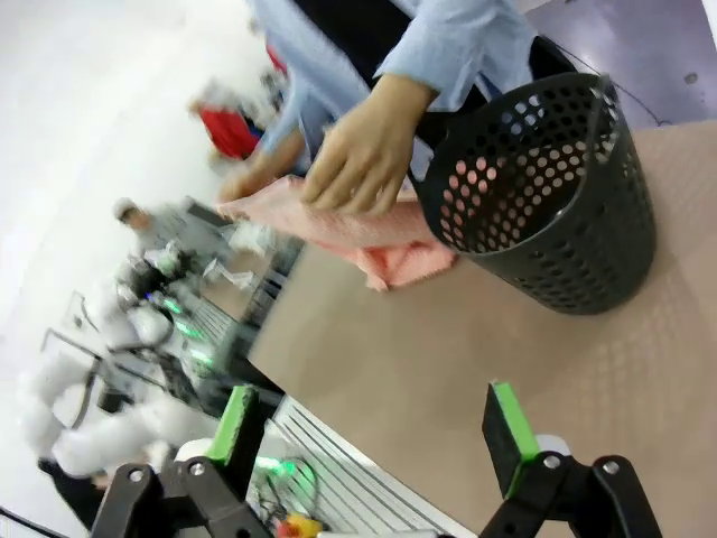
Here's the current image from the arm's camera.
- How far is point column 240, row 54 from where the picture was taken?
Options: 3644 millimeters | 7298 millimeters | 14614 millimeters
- 3644 millimeters
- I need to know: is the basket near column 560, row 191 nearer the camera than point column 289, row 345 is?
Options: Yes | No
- Yes
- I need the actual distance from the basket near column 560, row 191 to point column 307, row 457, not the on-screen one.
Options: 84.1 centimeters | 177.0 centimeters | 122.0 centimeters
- 84.1 centimeters
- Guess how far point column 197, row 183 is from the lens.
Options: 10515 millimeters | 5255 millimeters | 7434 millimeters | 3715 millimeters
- 3715 millimeters
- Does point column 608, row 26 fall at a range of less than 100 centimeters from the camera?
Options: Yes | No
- No
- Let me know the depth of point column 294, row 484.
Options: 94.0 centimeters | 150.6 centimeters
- 94.0 centimeters
